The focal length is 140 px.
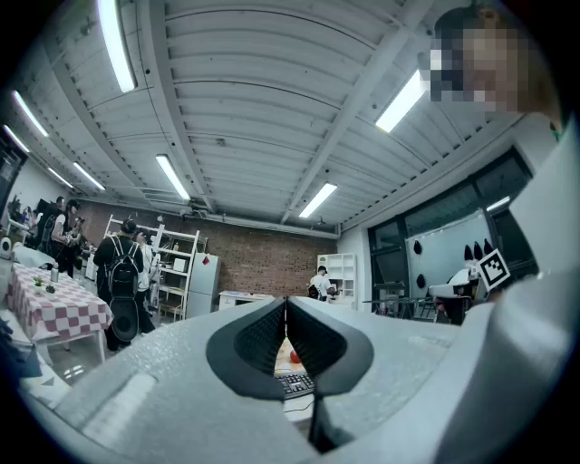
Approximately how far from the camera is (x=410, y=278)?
2.081 metres

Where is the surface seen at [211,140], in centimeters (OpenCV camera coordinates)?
(-108.9, -128.9, 163.5)

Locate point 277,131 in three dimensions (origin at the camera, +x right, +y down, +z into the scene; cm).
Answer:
(-11.4, -125.5, 153.5)

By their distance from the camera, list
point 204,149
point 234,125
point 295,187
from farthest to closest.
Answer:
point 295,187 > point 204,149 > point 234,125

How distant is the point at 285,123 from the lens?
142.2cm

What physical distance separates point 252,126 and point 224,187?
5.229 feet

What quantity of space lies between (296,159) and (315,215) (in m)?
1.975

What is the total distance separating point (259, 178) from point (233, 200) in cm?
117.5

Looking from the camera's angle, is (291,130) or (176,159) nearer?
(291,130)

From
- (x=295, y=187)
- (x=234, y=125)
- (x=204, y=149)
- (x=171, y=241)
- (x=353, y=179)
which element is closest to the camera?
(x=234, y=125)

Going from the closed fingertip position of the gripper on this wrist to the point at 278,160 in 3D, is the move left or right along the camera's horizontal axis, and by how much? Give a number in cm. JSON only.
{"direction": "left", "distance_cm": 13.3}

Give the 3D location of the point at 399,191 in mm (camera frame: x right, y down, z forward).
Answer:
(2266, -762, 2246)

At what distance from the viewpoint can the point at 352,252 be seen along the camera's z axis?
3.544 metres

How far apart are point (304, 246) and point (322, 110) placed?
11.212 ft

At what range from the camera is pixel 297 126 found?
144.8 centimetres

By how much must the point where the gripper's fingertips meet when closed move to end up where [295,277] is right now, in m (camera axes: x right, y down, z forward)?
(0.251, 1.313, 3.607)

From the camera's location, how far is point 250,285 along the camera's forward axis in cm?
334.1

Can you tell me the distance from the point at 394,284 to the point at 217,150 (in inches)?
165.07

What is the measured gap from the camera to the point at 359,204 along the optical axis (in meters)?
2.990

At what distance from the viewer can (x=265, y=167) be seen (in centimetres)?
215.8

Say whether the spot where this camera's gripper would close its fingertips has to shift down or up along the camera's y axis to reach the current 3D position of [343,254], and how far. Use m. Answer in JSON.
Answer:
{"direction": "down", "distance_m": 0.593}

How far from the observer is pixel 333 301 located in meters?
2.999

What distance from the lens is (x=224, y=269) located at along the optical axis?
10.780 ft

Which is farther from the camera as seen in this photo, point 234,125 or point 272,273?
point 272,273

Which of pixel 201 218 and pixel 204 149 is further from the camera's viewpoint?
pixel 201 218

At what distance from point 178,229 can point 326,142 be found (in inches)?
160.25

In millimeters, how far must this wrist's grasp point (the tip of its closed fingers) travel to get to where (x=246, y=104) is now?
1875
